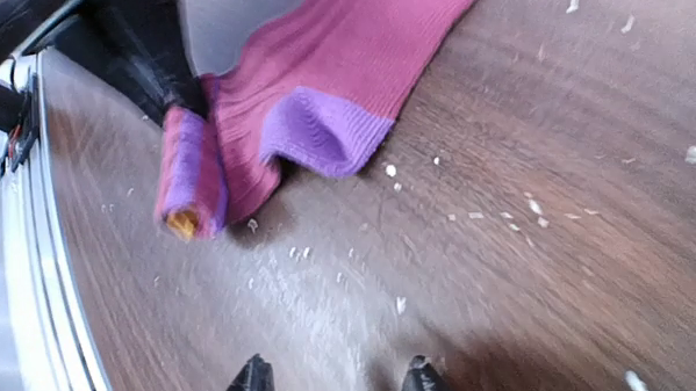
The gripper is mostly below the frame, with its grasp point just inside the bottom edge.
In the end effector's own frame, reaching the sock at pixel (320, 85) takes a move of 0.6 centimeters to the left, 5.4 centimeters up and 9.3 centimeters forward.
